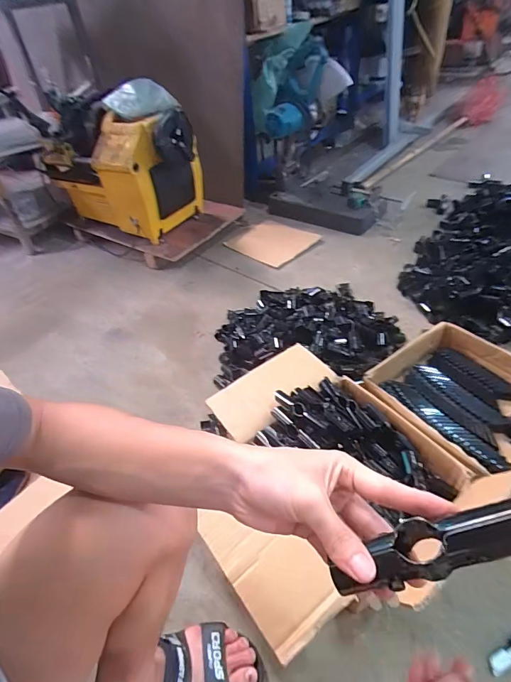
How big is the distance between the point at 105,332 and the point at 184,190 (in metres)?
0.59

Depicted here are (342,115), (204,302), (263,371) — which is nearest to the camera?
(263,371)

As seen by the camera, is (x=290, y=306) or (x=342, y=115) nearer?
(x=290, y=306)

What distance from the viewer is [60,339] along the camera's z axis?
1273 millimetres

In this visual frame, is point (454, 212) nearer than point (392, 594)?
No

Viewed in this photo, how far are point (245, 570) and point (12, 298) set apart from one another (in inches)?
52.85

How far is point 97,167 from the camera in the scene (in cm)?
134.7

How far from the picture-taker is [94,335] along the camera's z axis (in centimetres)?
125.5

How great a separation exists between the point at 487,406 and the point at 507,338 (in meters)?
0.31

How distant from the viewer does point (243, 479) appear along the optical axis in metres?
0.31

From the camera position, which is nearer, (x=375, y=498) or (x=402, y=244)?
(x=375, y=498)

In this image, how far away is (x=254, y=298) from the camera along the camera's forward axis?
4.166 feet

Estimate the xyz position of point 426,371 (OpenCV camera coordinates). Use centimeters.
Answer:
(40.4, 7.3, 93.6)

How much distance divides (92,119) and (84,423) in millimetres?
1261

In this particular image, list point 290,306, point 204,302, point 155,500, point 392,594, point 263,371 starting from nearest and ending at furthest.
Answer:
1. point 392,594
2. point 155,500
3. point 263,371
4. point 290,306
5. point 204,302

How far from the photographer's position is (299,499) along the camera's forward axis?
28.3 centimetres

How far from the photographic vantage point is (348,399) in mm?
798

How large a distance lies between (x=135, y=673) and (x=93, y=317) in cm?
101.0

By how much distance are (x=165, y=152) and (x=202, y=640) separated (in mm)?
1274

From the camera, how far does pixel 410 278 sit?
124.2 centimetres

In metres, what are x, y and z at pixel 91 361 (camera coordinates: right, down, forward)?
(-0.490, 0.062, 1.185)

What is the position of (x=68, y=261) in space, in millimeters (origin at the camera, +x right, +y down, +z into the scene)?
(-753, -321, 1600)

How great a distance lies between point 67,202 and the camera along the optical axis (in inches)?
65.47
